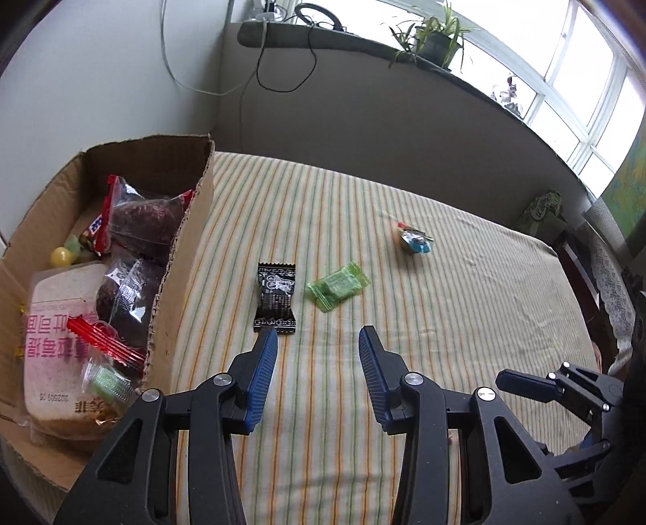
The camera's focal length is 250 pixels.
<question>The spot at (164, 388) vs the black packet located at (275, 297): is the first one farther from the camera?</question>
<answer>no</answer>
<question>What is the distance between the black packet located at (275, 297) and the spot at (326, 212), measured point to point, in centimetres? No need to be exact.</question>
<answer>~11 centimetres</answer>
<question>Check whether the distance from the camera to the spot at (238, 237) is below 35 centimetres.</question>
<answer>yes</answer>
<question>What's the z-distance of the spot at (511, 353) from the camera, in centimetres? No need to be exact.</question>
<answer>~19 centimetres</answer>
